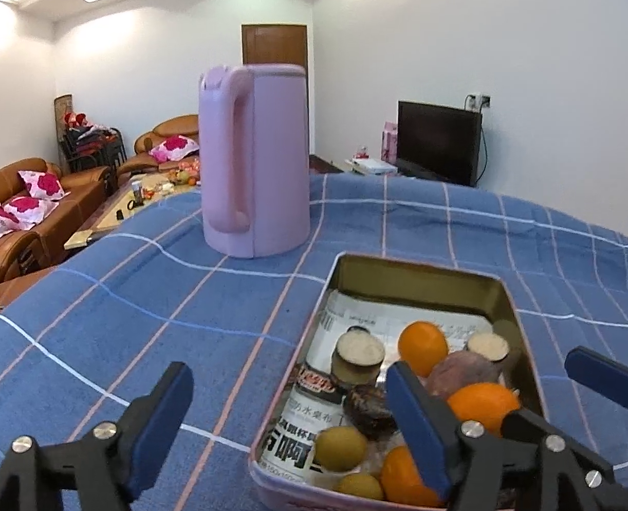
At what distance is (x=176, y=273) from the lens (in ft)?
1.02

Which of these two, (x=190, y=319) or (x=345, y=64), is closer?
(x=190, y=319)

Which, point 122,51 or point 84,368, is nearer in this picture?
point 84,368

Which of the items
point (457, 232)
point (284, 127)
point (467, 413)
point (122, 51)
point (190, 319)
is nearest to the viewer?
point (467, 413)

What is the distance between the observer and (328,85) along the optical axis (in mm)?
3514

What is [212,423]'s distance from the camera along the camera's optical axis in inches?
6.45

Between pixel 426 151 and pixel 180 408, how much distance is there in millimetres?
2025

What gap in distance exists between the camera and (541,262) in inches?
14.03

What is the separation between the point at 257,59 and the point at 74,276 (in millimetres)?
4250

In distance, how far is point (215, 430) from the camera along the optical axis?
0.16 m

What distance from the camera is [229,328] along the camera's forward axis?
0.25m

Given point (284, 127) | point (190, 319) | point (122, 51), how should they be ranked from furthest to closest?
point (122, 51) → point (284, 127) → point (190, 319)

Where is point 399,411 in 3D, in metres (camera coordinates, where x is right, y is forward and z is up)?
(0.030, 0.096, -0.052)

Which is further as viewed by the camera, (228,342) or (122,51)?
(122,51)

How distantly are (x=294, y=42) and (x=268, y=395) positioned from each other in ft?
14.93

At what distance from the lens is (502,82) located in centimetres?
126.5

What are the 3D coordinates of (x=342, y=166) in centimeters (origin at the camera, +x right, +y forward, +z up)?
(33.2, 353.7, 103.0)

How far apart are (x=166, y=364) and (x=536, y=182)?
1.64 metres

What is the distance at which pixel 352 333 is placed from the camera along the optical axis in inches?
7.88

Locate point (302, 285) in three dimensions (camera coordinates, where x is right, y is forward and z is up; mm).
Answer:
(-11, 303, -29)

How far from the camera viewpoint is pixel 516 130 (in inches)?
50.35

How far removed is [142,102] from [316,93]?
2.33 metres

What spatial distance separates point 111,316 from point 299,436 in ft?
0.63
